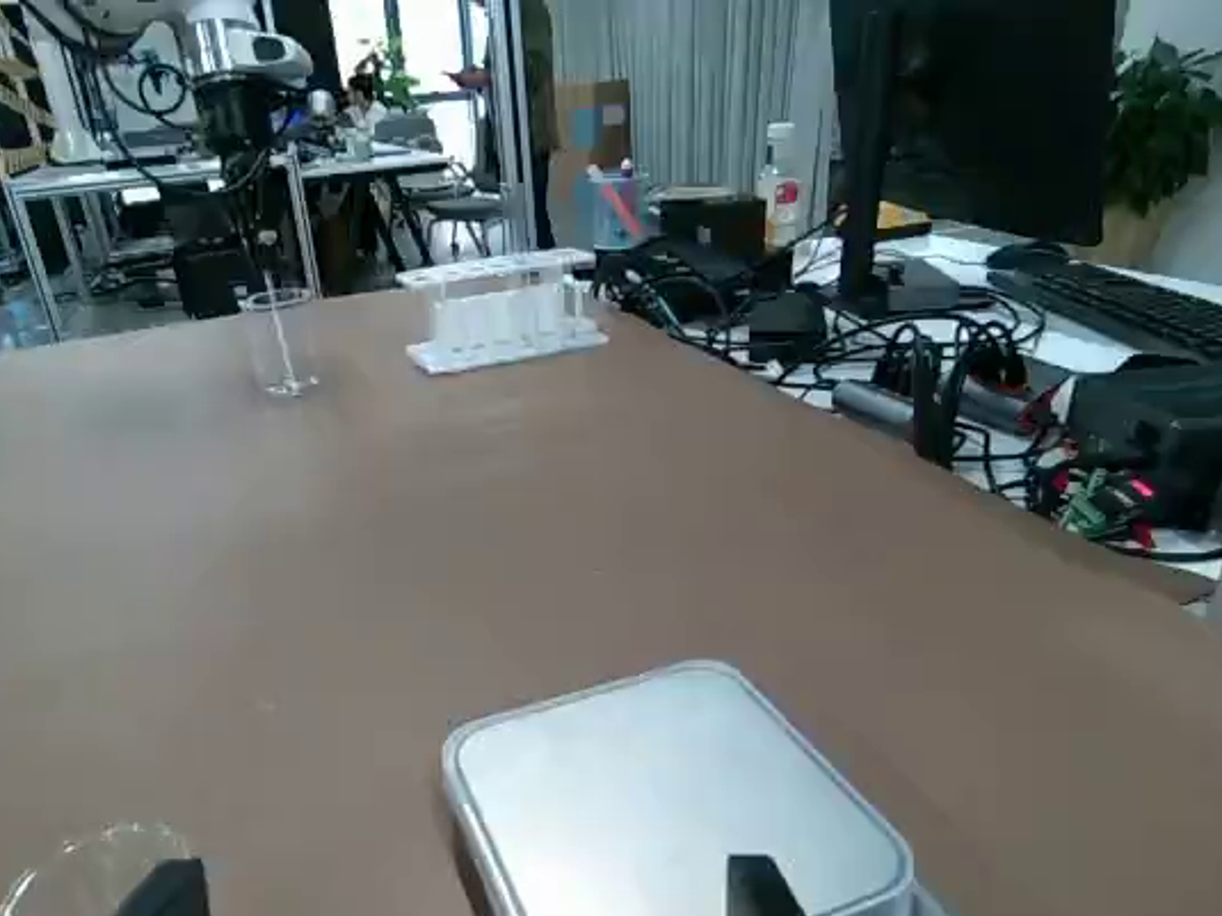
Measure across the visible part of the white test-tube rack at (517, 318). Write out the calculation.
Real size ≈ 11.6 cm
Edges: (493, 259), (510, 363)
Apparent size = √((510 - 493)² + (363 - 259)²) = 105 px
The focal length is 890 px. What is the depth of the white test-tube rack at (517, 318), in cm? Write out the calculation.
Depth = focal length · real size / apparent size = 890 · 11.6 / 105 = 98.3 cm
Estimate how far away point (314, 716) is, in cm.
46.2
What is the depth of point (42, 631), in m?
0.557
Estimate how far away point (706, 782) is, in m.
0.348
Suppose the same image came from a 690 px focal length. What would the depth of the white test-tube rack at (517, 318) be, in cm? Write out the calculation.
Depth = focal length · real size / apparent size = 690 · 11.6 / 105 = 76.2 cm
